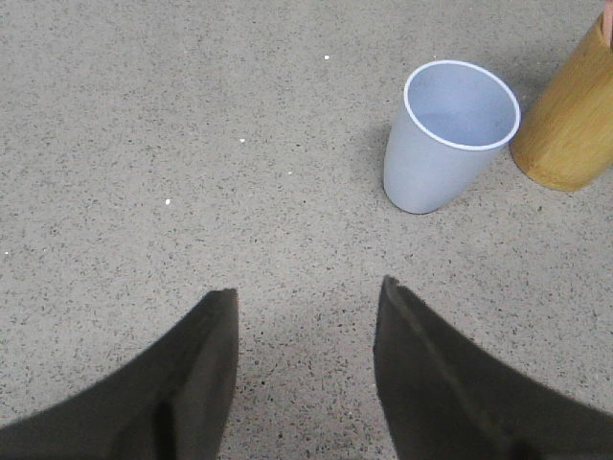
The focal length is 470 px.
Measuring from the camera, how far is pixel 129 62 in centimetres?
44.2

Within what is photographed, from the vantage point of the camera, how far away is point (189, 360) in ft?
0.266

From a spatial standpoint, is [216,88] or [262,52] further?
[262,52]

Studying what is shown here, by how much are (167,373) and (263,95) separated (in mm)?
387

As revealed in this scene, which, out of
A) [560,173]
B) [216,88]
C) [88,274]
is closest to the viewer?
[88,274]

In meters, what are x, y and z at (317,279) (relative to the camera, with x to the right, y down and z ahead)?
(0.008, 0.053, 0.350)

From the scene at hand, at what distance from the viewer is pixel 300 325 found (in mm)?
331

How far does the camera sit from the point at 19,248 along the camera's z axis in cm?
33.9

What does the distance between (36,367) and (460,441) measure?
0.306 meters

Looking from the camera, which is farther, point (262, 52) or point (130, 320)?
point (262, 52)

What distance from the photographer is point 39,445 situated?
0.192 ft

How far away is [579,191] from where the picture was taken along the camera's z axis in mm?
420

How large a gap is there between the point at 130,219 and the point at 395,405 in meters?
0.302

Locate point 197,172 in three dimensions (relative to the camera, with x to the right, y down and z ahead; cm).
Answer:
(-9.1, -3.0, 38.8)

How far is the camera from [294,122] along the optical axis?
42.7cm

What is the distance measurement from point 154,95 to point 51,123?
0.088 m

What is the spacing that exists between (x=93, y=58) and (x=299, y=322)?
0.311 meters

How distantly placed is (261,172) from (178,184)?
68 millimetres

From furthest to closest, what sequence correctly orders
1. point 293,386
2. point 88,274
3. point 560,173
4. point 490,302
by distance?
point 560,173 > point 490,302 > point 88,274 > point 293,386

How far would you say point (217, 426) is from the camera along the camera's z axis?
9.7 centimetres

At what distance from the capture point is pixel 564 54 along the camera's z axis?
51.5 cm

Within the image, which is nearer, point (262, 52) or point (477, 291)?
point (477, 291)

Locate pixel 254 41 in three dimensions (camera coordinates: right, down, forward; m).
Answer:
(-0.054, -0.168, 0.476)
